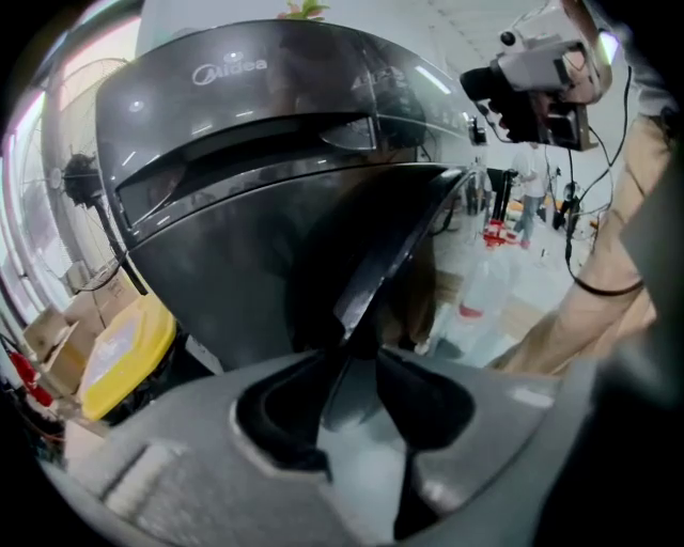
(1) Point (376, 173) from point (327, 185), distance (inches)? A rough figure will do. Return JSON.
Solution: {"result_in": 2}
(2) Of point (210, 313) and point (258, 354), which is a longer way from the camera? Return JSON.
Solution: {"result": "point (258, 354)"}
(3) Identify whichever of point (214, 200) and point (435, 140) lies farther from the camera. Return JSON.
Solution: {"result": "point (435, 140)"}
(4) Checking: how far is point (247, 291) from my camera right now (inches)? A rough figure will do. Return JSON.
Solution: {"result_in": 5}
(5) Is the camera more than 2.3 in away from point (376, 173)? Return JSON.
Solution: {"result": true}
(6) What distance is point (327, 185) from the camera at (inches)? A rough figure will do. Return JSON.
Solution: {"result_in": 4}
